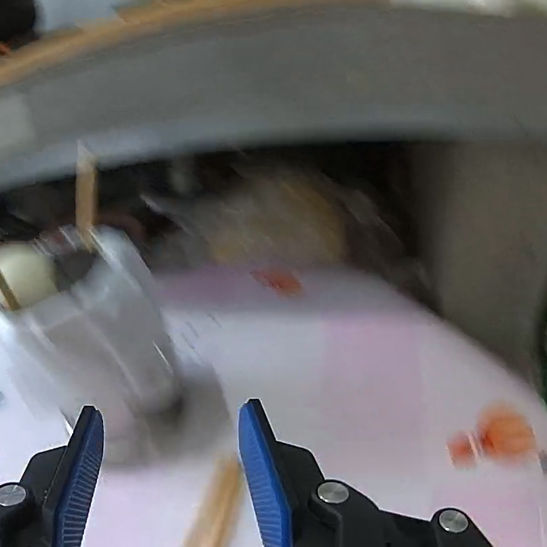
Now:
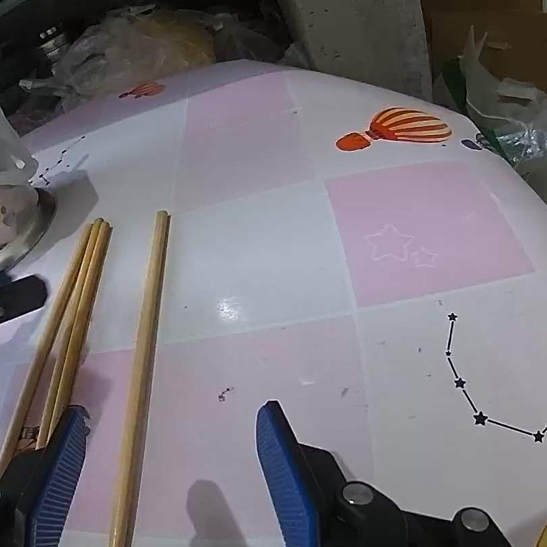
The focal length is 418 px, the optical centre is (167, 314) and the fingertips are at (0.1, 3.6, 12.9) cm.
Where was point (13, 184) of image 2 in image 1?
[159, 390]
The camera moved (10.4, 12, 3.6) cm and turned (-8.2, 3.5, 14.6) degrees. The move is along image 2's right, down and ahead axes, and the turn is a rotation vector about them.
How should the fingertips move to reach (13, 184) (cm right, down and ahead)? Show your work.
In image 1: (159, 390)
Lens distortion: too large to triangulate
Estimated depth ≈ 30.0 cm
Right of the camera ≈ -12.0 cm
Down from the camera ≈ -10.1 cm
From the fingertips = (right, down, depth) − fingertips = (-12.0, -10.1, 30.0) − (0.1, 3.6, 12.9) = (-12.1, -13.7, 17.1) cm
Is that point where the fingertips would close? no
